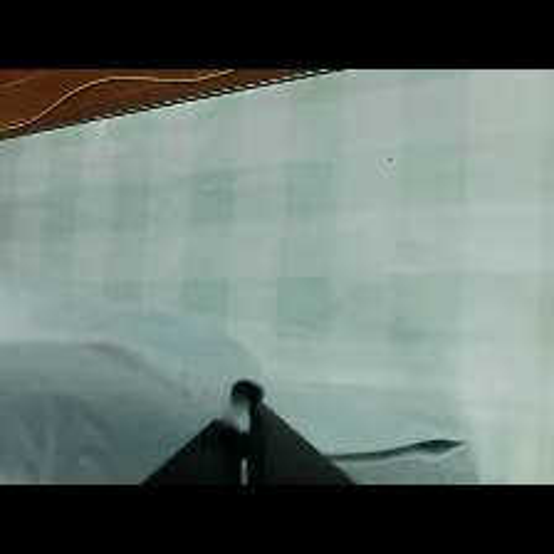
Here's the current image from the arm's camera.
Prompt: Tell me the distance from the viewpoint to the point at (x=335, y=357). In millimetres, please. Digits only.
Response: 360

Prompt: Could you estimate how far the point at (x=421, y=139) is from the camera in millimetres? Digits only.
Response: 344

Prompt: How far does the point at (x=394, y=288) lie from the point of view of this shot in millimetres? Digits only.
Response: 345

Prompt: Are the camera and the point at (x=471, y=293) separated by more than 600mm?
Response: Nope

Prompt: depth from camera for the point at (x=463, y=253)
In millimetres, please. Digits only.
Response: 327

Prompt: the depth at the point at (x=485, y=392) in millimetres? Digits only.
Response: 314

